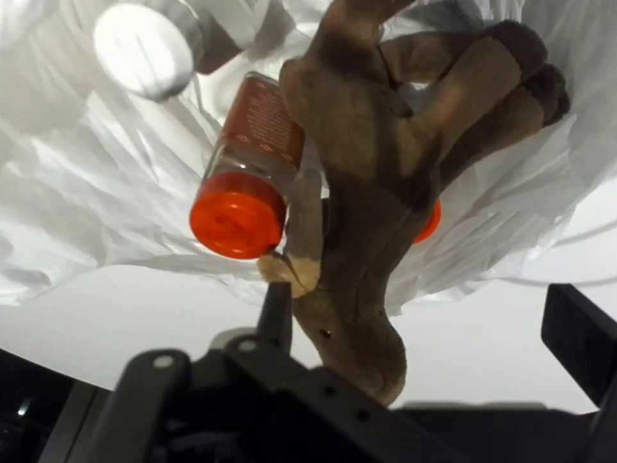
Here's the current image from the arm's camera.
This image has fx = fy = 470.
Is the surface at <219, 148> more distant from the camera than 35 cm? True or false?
false
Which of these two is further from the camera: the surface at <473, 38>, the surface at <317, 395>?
the surface at <473, 38>
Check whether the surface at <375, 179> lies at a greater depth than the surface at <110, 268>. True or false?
false
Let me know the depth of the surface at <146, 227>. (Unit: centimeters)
29.8 cm
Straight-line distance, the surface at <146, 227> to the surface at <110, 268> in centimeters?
15.9 cm
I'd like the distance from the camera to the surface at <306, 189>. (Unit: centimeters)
21.8 cm
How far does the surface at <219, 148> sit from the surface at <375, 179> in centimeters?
7.6 cm
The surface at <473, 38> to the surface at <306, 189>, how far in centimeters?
9.8 cm
